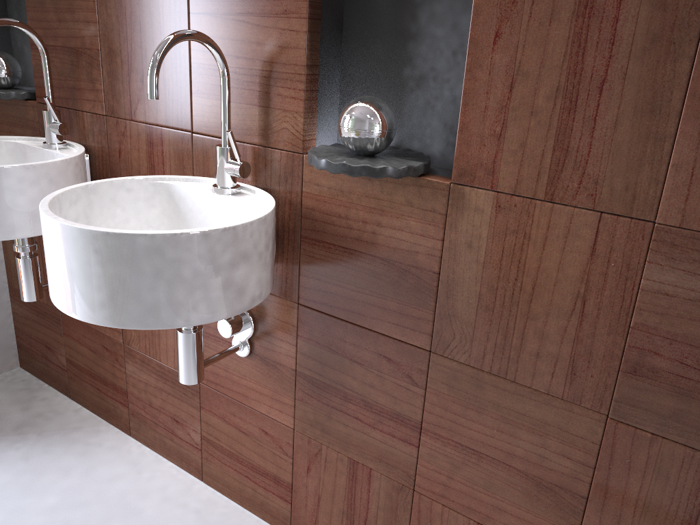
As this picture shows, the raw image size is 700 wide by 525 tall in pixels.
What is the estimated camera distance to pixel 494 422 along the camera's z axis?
108cm

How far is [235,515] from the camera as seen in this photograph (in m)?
1.56

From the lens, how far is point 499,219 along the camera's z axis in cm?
98

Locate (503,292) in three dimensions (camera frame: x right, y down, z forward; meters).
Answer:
(0.25, 0.05, 1.00)

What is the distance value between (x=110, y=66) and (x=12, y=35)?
67cm

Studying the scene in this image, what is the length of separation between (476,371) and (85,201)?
32.4 inches

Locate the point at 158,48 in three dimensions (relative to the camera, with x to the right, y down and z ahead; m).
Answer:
(-0.33, -0.37, 1.04)

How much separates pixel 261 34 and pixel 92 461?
4.19ft

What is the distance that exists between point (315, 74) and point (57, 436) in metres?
1.37

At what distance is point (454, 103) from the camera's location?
1094 mm

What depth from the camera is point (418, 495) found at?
1.22m

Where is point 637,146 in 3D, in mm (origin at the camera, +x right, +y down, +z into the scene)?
(395, -159, 833)

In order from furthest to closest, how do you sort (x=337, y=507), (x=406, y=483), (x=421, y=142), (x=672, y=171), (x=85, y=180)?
1. (x=85, y=180)
2. (x=337, y=507)
3. (x=406, y=483)
4. (x=421, y=142)
5. (x=672, y=171)

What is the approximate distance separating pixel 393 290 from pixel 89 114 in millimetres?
952

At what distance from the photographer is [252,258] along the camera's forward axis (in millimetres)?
1061

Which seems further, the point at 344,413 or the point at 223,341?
the point at 223,341

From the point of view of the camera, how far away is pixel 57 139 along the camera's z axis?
157cm

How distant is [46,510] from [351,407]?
88 centimetres

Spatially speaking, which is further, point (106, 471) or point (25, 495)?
point (106, 471)

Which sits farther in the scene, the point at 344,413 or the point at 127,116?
the point at 127,116

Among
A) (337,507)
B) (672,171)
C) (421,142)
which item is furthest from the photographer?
(337,507)

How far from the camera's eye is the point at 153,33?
4.37 ft

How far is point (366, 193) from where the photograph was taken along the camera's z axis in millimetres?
1113
